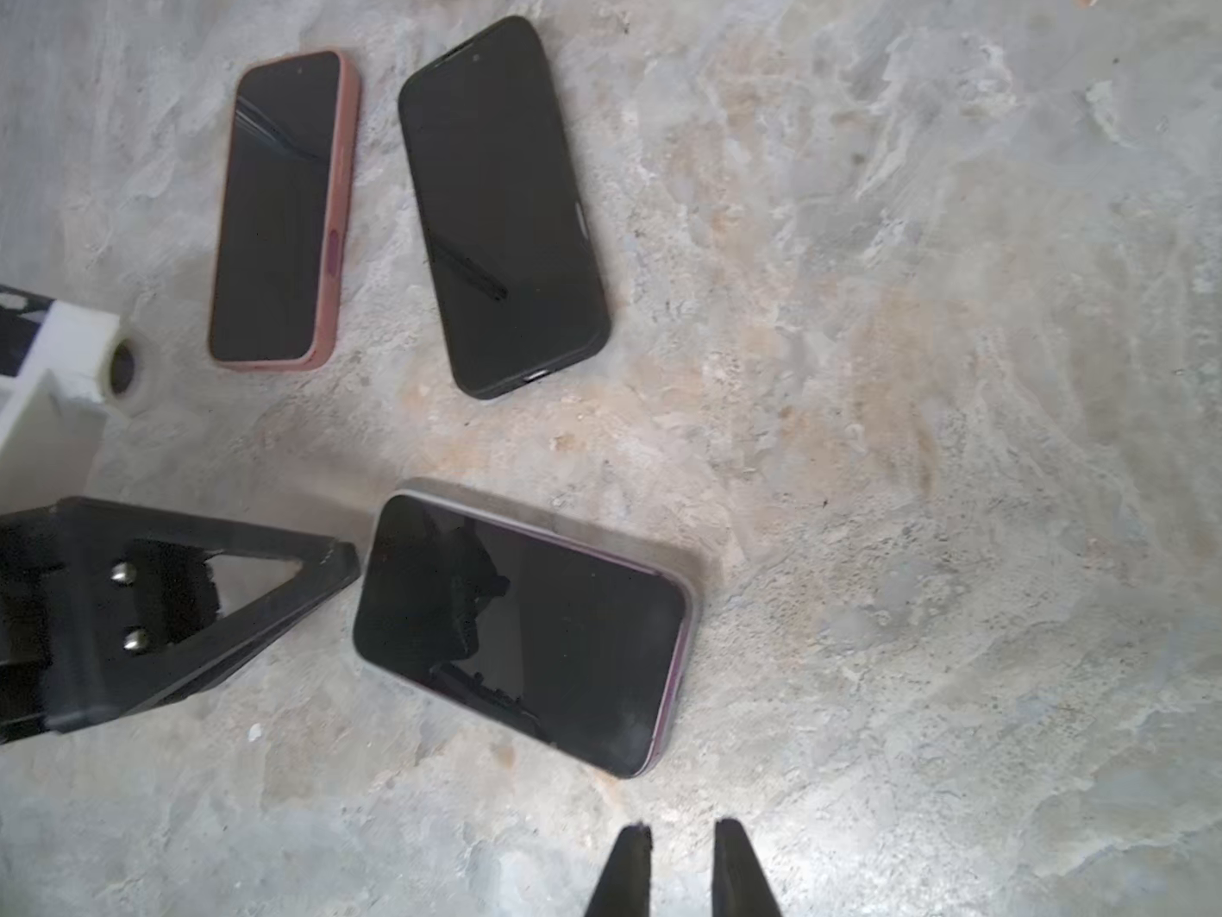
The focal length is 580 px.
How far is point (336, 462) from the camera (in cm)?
27.9
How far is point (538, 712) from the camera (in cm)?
22.9
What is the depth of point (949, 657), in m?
0.197
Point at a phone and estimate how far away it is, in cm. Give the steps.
Position in the image: (519, 625)
Opposite edges: (491, 719), (556, 533)
Span in pixels = sqrt((556 - 491)**2 + (719 - 533)**2) = 197 px
Physical span ~ 7.5 cm
Depth = focal length * physical span / span in pixels = 580 * 7.5 / 197 = 22.1 cm
